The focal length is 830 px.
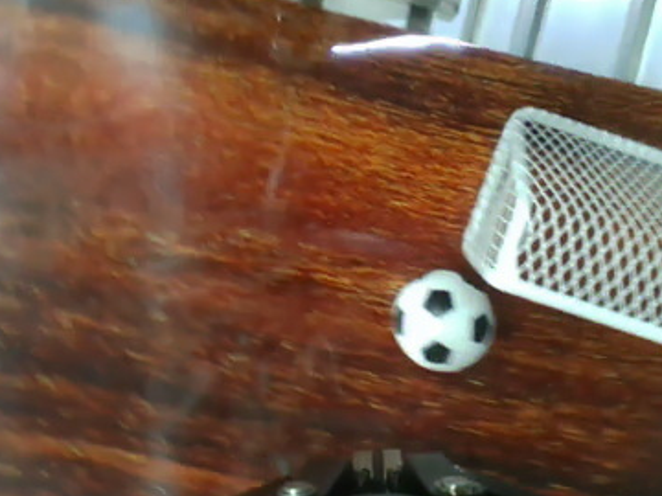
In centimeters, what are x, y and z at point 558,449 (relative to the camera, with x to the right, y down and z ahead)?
(8.8, 7.8, 31.7)

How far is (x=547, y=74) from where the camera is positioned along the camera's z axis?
30.2 centimetres

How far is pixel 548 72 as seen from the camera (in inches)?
11.90

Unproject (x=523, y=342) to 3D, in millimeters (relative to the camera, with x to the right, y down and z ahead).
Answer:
(73, 36, 313)

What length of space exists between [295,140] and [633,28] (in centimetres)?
13.2

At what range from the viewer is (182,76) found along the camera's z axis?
11.96 inches

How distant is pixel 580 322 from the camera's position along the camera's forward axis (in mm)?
312

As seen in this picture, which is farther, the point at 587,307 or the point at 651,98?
the point at 651,98

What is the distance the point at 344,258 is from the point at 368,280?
12mm

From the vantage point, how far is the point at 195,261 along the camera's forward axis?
0.312m

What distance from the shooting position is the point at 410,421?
318 millimetres

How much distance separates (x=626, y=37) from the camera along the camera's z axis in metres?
0.302

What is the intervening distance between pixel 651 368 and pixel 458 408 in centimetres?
7.6

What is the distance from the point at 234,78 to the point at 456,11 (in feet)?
0.276

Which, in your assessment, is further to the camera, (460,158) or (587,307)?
(460,158)

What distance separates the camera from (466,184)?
30.8 centimetres

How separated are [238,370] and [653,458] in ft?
0.538

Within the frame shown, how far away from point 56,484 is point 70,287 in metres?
0.075

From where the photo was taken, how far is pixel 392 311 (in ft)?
1.028

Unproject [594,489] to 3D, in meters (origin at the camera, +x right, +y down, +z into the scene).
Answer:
(0.103, 0.094, 0.318)
